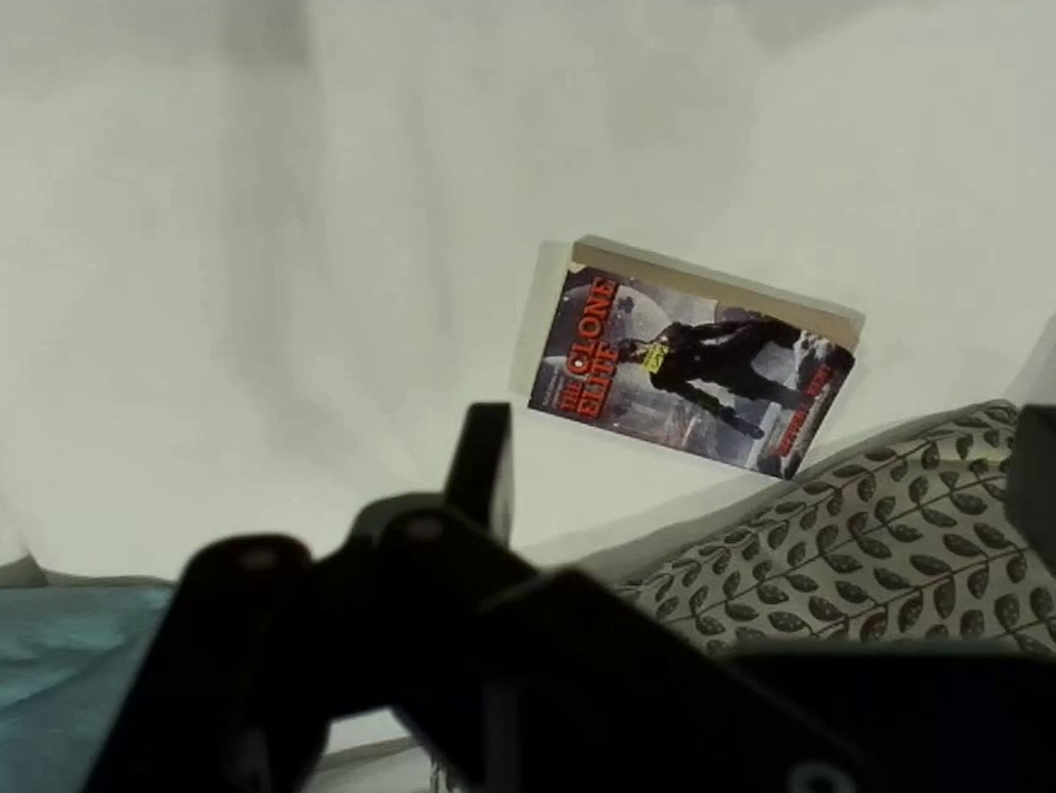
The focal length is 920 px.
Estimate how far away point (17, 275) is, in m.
0.570
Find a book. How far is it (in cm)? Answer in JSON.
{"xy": [693, 359], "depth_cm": 52.2}
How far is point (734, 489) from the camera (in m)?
0.596
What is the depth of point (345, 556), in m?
0.118
